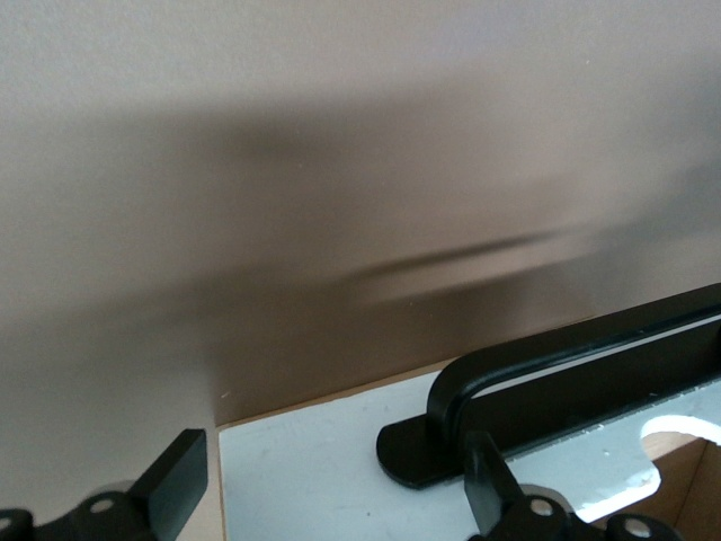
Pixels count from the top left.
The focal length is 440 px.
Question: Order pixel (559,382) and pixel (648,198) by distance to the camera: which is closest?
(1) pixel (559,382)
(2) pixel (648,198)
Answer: 1

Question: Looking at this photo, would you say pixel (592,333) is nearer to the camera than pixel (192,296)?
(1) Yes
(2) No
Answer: 1

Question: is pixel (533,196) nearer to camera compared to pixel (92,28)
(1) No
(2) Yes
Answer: 1

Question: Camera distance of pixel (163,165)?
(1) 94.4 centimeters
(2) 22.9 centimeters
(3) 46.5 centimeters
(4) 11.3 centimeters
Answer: 2

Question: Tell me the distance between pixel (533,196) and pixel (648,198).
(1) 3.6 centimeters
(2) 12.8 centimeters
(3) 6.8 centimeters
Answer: 2

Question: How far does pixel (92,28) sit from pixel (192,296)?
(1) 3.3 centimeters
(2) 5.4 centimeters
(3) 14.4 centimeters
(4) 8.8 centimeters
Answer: 3

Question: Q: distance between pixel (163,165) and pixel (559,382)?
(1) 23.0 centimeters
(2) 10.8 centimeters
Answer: 1

